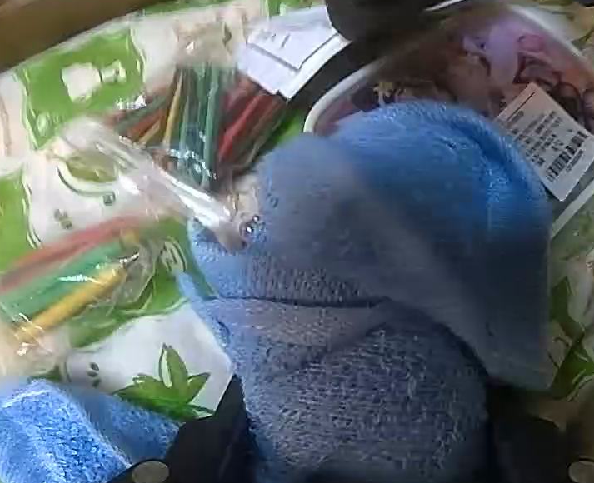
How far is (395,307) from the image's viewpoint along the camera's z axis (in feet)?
0.308

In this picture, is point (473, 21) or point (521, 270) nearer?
point (521, 270)

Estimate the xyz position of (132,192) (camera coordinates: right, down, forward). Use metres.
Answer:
(-0.042, -0.012, 0.126)

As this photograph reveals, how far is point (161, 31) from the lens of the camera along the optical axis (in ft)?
0.489

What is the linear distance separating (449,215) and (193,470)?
70 mm

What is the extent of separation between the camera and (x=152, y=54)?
0.475 feet

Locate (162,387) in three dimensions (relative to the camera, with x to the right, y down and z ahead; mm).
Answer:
(-31, 32, 109)

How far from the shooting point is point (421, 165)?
10.3cm

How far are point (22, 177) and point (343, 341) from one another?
10.1cm

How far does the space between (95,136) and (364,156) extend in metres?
0.078

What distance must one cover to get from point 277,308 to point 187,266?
0.108 ft

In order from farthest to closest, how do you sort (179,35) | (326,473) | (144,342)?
1. (179,35)
2. (144,342)
3. (326,473)

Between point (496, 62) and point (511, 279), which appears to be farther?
point (496, 62)

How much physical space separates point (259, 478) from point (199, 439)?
1.4 centimetres

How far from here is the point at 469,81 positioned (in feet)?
0.478

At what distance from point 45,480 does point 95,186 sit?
0.243 ft

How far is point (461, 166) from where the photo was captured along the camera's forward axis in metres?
0.105

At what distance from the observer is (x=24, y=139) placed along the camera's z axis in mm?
134

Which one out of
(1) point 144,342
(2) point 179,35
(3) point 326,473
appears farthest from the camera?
(2) point 179,35

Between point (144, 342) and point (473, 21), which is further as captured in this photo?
point (473, 21)

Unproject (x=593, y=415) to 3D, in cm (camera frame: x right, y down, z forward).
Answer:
(7.6, 4.6, 11.1)

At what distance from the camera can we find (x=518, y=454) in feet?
0.259

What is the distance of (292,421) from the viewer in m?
0.090
